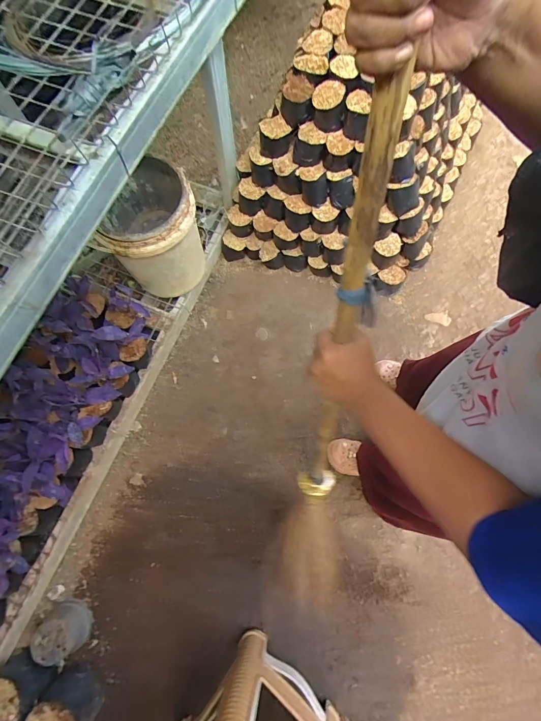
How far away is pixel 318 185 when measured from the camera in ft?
3.764

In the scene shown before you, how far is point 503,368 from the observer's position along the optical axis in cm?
29.4

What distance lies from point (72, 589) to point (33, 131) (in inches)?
50.65

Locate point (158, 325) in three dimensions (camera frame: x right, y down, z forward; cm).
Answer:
(-42.0, -13.0, 132.3)

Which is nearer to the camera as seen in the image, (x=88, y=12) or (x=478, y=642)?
(x=88, y=12)

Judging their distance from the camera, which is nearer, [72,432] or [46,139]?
[46,139]

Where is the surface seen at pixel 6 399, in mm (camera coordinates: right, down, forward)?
(-772, 114, 1033)

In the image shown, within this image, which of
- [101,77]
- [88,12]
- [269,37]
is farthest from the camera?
[269,37]

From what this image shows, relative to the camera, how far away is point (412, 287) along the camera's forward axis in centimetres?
138.8

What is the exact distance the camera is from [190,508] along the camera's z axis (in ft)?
4.058

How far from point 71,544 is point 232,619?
1.930ft

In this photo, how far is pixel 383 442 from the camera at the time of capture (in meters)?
0.392

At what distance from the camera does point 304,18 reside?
71.39 inches

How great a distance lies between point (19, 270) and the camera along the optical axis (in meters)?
0.568

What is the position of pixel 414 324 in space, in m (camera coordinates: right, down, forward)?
(0.553, -0.138, 1.357)

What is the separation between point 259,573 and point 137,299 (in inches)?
42.12

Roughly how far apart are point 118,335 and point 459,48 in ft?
3.392

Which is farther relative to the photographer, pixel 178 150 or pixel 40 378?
pixel 178 150

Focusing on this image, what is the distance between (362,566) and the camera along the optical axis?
116.4cm

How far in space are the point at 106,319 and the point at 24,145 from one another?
0.588 meters

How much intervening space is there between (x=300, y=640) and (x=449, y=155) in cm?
171.6

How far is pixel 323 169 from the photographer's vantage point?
1114 mm

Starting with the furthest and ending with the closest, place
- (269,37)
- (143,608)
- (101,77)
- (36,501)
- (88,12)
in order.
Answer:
(269,37) → (143,608) → (36,501) → (88,12) → (101,77)
